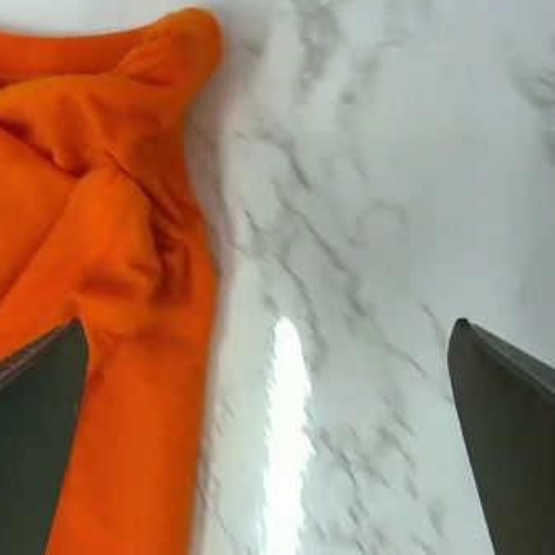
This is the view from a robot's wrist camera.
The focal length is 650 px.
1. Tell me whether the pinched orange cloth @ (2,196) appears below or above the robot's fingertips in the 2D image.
above
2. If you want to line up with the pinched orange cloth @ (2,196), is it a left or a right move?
left
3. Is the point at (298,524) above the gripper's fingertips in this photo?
no
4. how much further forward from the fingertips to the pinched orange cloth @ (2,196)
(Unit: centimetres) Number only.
7.0
